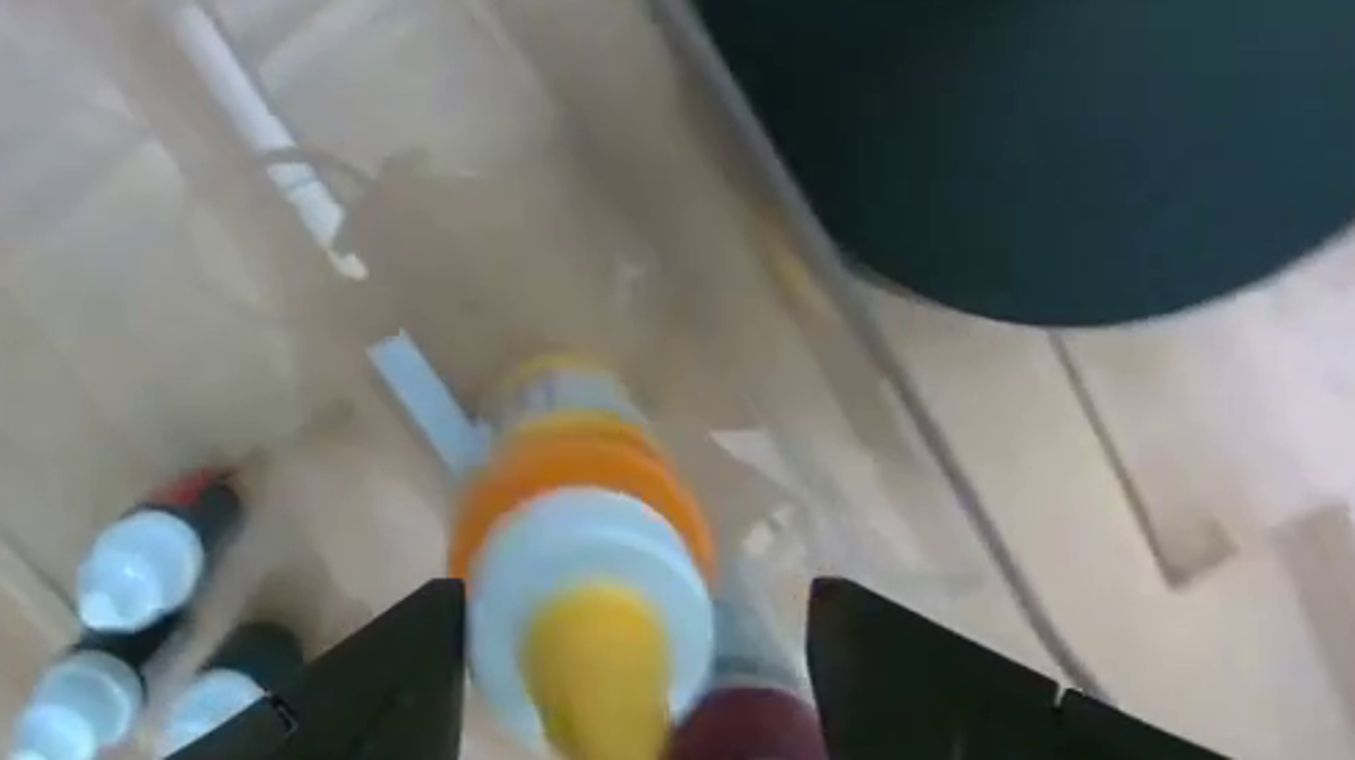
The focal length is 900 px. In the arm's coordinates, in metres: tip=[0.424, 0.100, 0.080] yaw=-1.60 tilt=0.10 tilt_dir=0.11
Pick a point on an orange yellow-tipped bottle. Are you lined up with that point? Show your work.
Orange yellow-tipped bottle: pixel (582, 596)
Spot straight below the gripper: (657, 633)
Offset right in the image ≈ -0.009 m
Offset up in the image ≈ 0.010 m
Image right, in the arm's axes = (cos(yaw), sin(yaw)) = (cos(-1.60), sin(-1.60)) = (-0.029, -1.000)
Image up, in the arm's axes = (-sin(yaw), cos(yaw)) = (1.000, -0.029)
Move = offset right · image right + offset up · image up = -0.009 · (-0.029, -1.000) + 0.010 · (1.000, -0.029) = (0.010, 0.009) m
New position = tip + move = (0.424, 0.100) + (0.010, 0.009) = (0.434, 0.109) m
Length of the move = √(0.010² + 0.009²) = 0.013 m
Lined up (within 0.02 m)? 0.013 < 0.02, so yes
